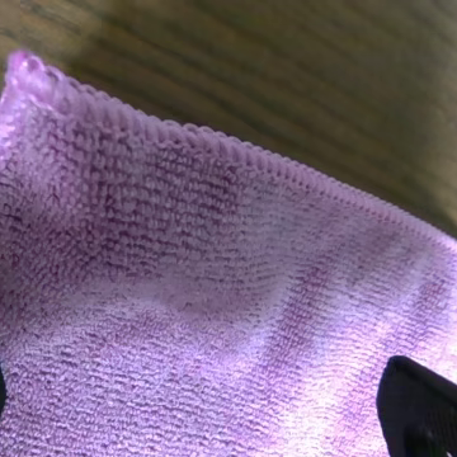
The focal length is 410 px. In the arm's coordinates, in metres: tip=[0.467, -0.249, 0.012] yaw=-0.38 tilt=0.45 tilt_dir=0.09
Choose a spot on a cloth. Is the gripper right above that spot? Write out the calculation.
Cloth: pixel (192, 290)
Where the gripper would land: (161, 346)
Gap right in the picture ≈ 0.008 m
Gap up in the picture ≈ 0.014 m
Picture right, in the arm's axes = (cos(yaw), sin(yaw)) = (cos(-0.38), sin(-0.38)) = (0.929, -0.371)
Picture up, in the arm's axes = (-sin(yaw), cos(yaw)) = (0.371, 0.929)
Move = gap right * picture right + gap up * picture up = 0.008 * (0.929, -0.371) + 0.014 * (0.371, 0.929) = (0.013, 0.010) m
Goal = tip + move = (0.467, -0.249) + (0.013, 0.010) = (0.480, -0.239) m
Distance to move = sqrt(0.013^2 + 0.010^2) = 0.016 m
Lined up (within 0.02 m)? 0.016 < 0.02, so yes
